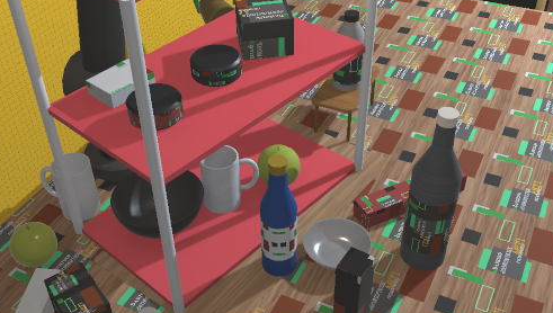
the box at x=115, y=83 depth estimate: 103.2 centimetres
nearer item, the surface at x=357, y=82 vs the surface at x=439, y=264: The surface at x=439, y=264
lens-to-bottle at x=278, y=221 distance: 104.0 centimetres
